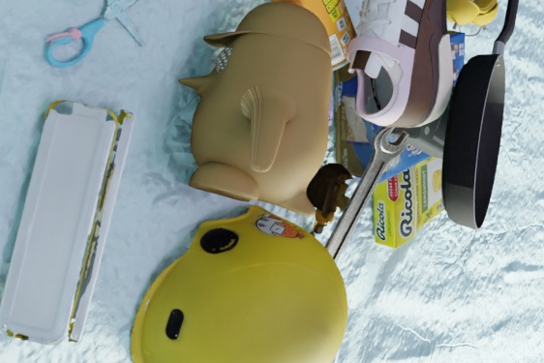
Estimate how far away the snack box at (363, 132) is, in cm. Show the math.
Opposite edges: (336, 160), (464, 35)
Actual size ≈ 23.2 cm
Size in the image = √((464 - 336)² + (160 - 35)²) = 179 px
Focal length ≈ 890 px
Depth = focal length · actual size / size in the image = 890 · 23.2 / 179 = 115.4 cm
